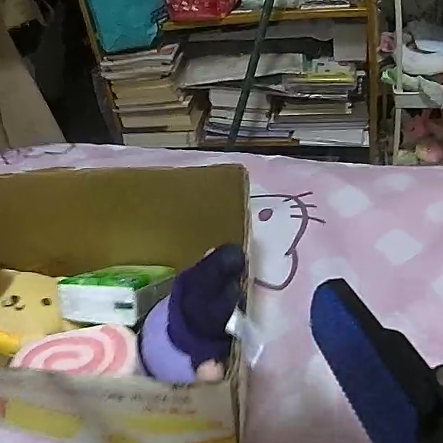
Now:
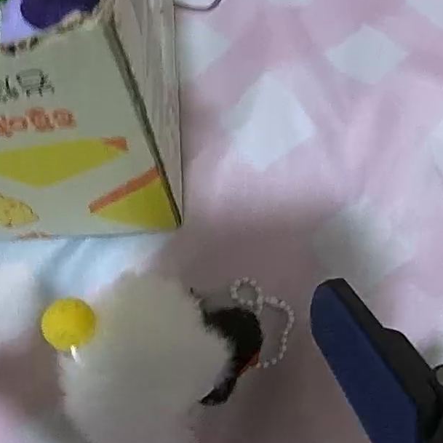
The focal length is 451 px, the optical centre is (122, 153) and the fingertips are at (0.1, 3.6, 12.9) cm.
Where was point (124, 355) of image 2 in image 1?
out of view
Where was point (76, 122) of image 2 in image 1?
[195, 414]
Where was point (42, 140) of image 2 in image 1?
[170, 417]
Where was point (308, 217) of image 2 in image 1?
out of view
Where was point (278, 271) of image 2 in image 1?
out of view
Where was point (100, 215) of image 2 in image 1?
out of view
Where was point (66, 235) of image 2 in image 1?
out of view
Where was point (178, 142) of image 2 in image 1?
[245, 402]
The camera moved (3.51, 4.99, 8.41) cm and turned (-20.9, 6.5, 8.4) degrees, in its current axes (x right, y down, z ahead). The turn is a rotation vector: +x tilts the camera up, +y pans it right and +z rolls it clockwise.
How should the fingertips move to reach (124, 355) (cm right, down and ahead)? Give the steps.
In image 1: out of view, so can't triangulate
Depth by eye ≈ 11.0 cm
Right of the camera ≈ 0.0 cm
Down from the camera ≈ 5.3 cm
Offset = (right, down, depth) - fingertips = (0.0, 5.3, 11.0) - (0.1, 3.6, 12.9) = (-0.1, 1.7, -1.9) cm
Between the fingers? maybe
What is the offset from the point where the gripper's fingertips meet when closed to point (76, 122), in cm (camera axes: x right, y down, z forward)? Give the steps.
In image 1: (195, 414)
Lens distortion: too large to triangulate
Depth by eye ≈ 12.2 cm
Right of the camera = (x - centre x) × depth / focal length = (76 - 122) × 12.2 / 451 = -1.2 cm
Down from the camera = (y - centre y) × depth / focal length = (122 - 153) × 12.2 / 451 = -0.8 cm
Offset = (right, down, depth) - fingertips = (-1.2, -0.8, 12.2) - (0.1, 3.6, 12.9) = (-1.3, -4.4, -0.7) cm
Between the fingers? no
